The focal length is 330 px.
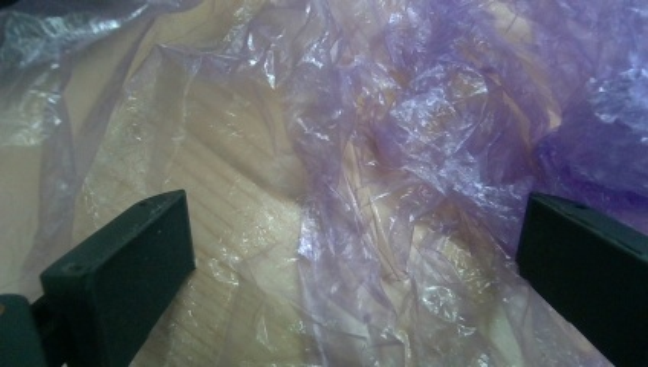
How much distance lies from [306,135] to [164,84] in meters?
0.06

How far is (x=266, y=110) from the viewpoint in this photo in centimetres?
12.2

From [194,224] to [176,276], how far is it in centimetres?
2.8

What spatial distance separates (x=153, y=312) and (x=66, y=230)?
0.05 meters

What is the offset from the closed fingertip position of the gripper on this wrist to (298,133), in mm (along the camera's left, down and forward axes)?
(18, -24, 7)

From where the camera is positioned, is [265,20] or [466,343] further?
[265,20]

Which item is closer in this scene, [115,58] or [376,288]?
[376,288]

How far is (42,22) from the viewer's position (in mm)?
110

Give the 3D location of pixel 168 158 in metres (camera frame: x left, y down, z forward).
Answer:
(0.052, -0.008, 0.112)

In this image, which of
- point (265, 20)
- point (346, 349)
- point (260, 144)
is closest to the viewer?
point (346, 349)

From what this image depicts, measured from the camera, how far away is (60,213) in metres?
0.10

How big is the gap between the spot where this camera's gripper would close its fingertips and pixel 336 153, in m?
0.02

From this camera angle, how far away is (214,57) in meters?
0.13

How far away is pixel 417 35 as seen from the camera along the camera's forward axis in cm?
13.0

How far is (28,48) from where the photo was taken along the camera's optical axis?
0.11 meters

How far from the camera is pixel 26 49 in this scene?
113 mm

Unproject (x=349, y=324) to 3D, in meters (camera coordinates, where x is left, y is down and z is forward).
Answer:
(-0.007, 0.041, 0.096)

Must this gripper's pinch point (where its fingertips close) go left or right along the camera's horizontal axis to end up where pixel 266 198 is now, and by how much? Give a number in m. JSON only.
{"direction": "left", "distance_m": 0.028}

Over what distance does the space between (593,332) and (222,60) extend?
13.8cm

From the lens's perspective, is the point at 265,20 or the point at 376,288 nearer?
the point at 376,288

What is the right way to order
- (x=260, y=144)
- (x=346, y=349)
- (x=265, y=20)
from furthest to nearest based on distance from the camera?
(x=265, y=20) → (x=260, y=144) → (x=346, y=349)

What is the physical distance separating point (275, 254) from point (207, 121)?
0.177 feet

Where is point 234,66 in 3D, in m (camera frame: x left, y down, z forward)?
(0.034, -0.045, 0.128)

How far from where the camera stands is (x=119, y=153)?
0.11 meters

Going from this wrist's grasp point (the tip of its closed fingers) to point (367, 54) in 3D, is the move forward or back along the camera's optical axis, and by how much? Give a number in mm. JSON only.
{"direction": "forward", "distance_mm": 22}

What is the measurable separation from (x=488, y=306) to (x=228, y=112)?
0.355 feet

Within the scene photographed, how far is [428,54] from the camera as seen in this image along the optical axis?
0.12 metres
